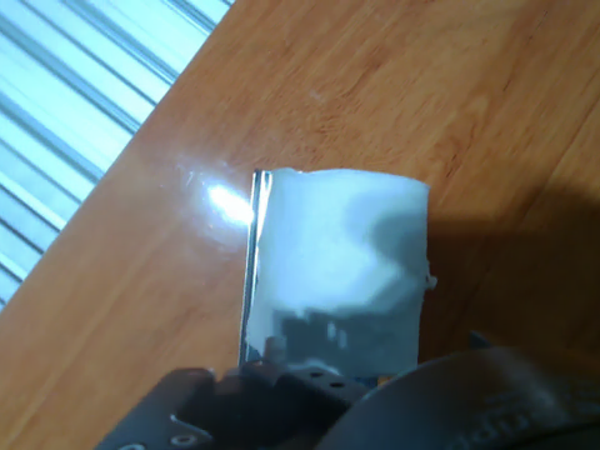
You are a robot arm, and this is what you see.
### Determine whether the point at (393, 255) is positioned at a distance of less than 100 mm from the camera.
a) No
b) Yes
a

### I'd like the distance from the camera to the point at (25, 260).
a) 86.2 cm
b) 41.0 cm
b

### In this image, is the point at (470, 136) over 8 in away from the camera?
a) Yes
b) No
a

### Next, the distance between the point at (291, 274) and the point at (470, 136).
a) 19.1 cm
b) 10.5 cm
a

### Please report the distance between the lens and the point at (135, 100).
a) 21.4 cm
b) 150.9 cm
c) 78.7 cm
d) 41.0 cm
d

